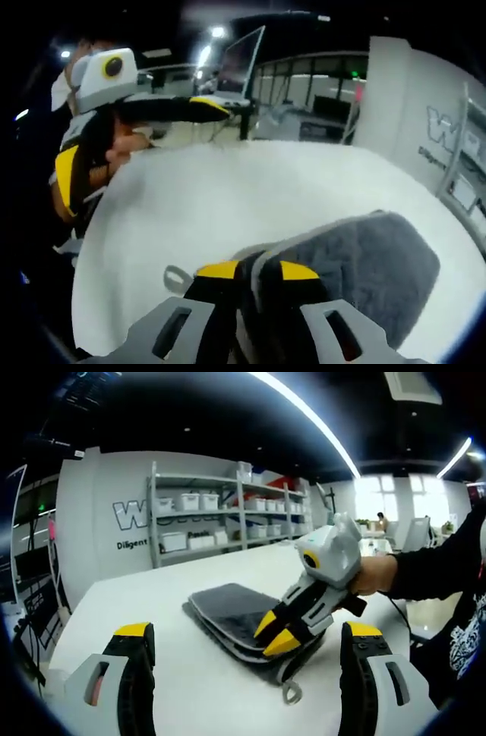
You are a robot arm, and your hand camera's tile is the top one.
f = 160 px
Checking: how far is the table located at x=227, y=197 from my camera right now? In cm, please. The table located at x=227, y=197 sits about 25.4 cm away.
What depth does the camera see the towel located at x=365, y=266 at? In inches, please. Roughly 5.6 in.
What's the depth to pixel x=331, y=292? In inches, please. Depth: 4.8 in.
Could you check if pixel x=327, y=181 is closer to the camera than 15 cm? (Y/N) N
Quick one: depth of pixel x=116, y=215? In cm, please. It's roughly 17.9 cm from the lens.
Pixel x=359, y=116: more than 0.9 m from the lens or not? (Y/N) Y
